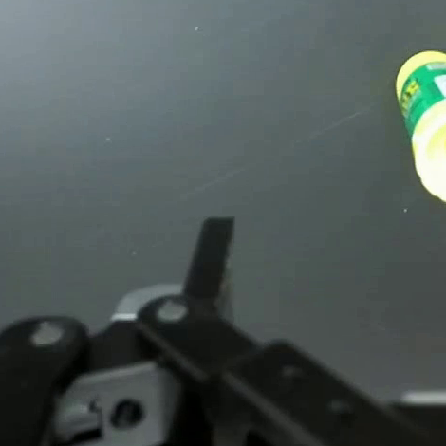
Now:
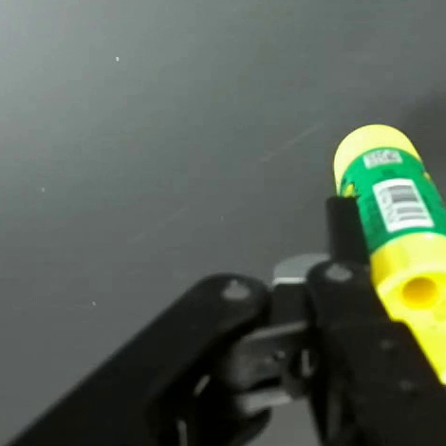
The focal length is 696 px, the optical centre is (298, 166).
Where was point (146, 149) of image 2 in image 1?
[207, 115]
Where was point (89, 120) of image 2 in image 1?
[161, 82]
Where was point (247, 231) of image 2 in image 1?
[284, 201]
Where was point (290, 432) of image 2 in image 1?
hidden
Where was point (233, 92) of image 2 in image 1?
[292, 73]
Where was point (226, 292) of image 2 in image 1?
on the gripper
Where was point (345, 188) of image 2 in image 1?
moved
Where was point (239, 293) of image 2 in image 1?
on the gripper
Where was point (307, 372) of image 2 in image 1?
on the gripper
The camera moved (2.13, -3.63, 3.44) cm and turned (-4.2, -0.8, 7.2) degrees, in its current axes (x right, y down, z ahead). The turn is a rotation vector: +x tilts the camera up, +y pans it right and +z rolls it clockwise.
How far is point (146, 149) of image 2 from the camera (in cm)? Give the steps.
Match in image 1: (207, 115)
Lens distortion: small
Corrected for the turn = (207, 115) rotated by (4.2, 0.8, -7.2) degrees = (207, 75)
Parallax in y = 75 − 149 = -74 px
Pixels from centre = 75 − 166 = -91 px
Depth = (focal length × move down − pixels from centre × move ahead) ÷ parallax = (696 × (-3.63) − (-91) × 3.44) ÷ (-74) = (-2526.48 − (-313.04)) ÷ (-74) = -2213.44 ÷ (-74) = 29.9 cm
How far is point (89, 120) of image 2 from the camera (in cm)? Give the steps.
Match in image 1: (161, 82)
Lens distortion: small
Corrected for the turn = (161, 82) rotated by (4.2, 0.8, -7.2) degrees = (157, 48)
Parallax in y = 48 − 120 = -72 px
Pixels from centre = 48 − 166 = -118 px
Depth = (focal length × move down − pixels from centre × move ahead) ÷ parallax = (696 × (-3.63) − (-118) × 3.44) ÷ (-72) = (-2526.48 − (-405.92)) ÷ (-72) = -2120.56 ÷ (-72) = 29.5 cm
